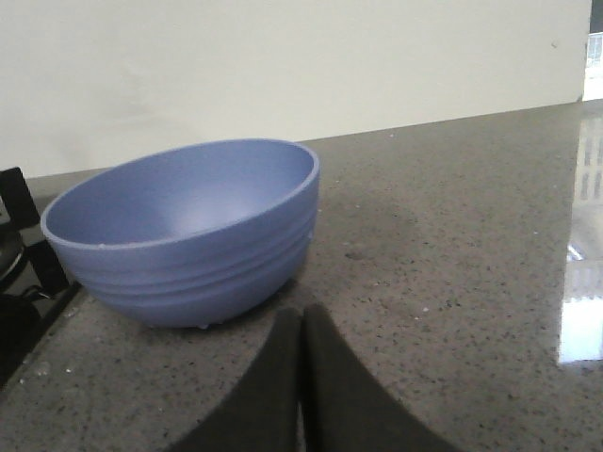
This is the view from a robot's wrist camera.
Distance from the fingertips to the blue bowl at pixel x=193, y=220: 0.228 m.
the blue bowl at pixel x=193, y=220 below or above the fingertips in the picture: Above.
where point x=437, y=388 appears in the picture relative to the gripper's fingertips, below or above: Below.
